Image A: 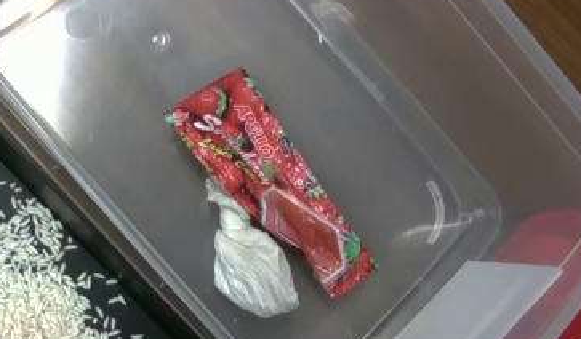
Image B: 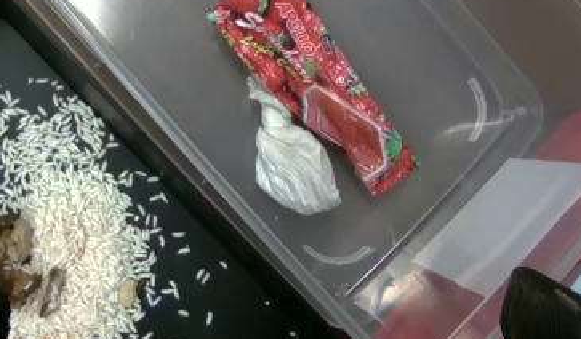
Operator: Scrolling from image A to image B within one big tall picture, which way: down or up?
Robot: down
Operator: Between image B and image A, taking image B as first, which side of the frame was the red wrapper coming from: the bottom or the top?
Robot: the top
